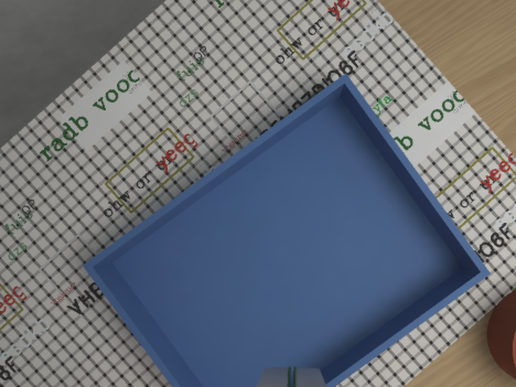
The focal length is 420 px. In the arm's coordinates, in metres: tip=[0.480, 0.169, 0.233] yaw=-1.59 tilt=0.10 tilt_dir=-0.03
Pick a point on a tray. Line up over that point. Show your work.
Tray: pixel (287, 260)
Going straight down, the gripper lands at: (293, 270)
Error right in the image: about -0.006 m
Error up in the image: about 0.009 m
Image right, in the arm's axes = (cos(yaw), sin(yaw)) = (cos(-1.59), sin(-1.59)) = (-0.019, -1.000)
Image up, in the arm's axes = (-sin(yaw), cos(yaw)) = (1.000, -0.019)
Move = error right * image right + error up * image up = -0.006 * (-0.019, -1.000) + 0.009 * (1.000, -0.019) = (0.009, 0.006) m
Target = tip + move = (0.480, 0.169) + (0.009, 0.006) = (0.489, 0.175) m
Distance to move = sqrt(0.009^2 + 0.006^2) = 0.011 m
Lined up to begin with (within 0.02 m)? 0.011 < 0.02, so yes
